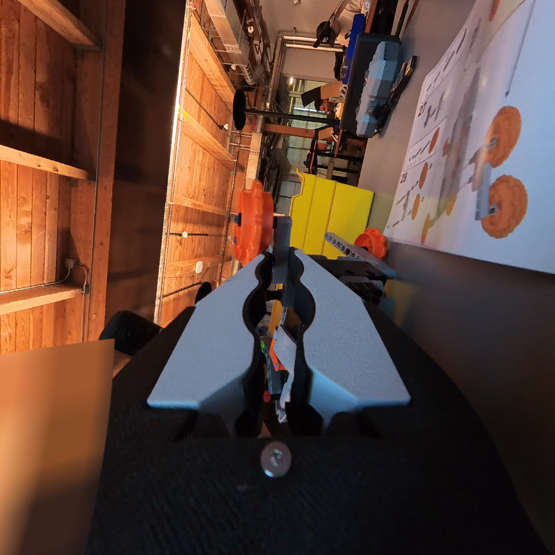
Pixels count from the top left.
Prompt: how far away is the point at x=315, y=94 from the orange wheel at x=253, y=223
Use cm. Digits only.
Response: 360.0

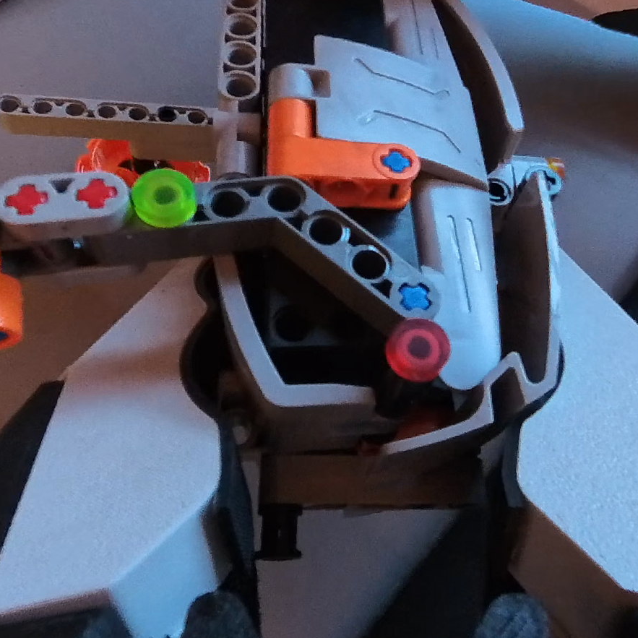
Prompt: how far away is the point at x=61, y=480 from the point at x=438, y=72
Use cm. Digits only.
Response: 9.1

